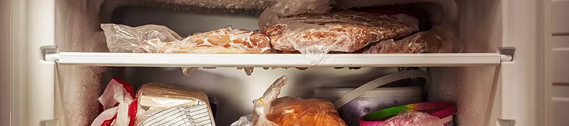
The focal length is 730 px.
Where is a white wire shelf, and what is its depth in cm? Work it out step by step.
Location: (273, 58)
Endpoints: (45, 58), (510, 58)
Size in pixels = 510 − 45 = 465 px
Real size ≈ 43.6 cm
Distance from the camera = focal length × real size / size in pixels = 730 × 43.6 / 465 = 68.4 cm
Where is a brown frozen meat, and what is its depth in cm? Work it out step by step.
Location: (337, 30)
Endpoints: (263, 33), (416, 25)
Size in pixels = √((416 − 263)² + (33 − 25)²) = 153 px
Real size ≈ 15.6 cm
Distance from the camera = focal length × real size / size in pixels = 730 × 15.6 / 153 = 74.4 cm
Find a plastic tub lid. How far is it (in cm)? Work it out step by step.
Location: (368, 93)
Endpoints: (314, 93), (420, 91)
Size in pixels = √((420 − 314)² + (93 − 91)²) = 106 px
Real size ≈ 12.5 cm
Distance from the camera = focal length × real size / size in pixels = 730 × 12.5 / 106 = 86.1 cm
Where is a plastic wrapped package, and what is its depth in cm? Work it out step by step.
Location: (184, 45)
Endpoints: (107, 38), (268, 44)
Size in pixels = √((268 − 107)² + (44 − 38)²) = 161 px
Real size ≈ 16.3 cm
Distance from the camera = focal length × real size / size in pixels = 730 × 16.3 / 161 = 73.9 cm
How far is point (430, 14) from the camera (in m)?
0.921
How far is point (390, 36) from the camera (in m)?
0.762
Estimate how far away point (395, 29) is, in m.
0.765
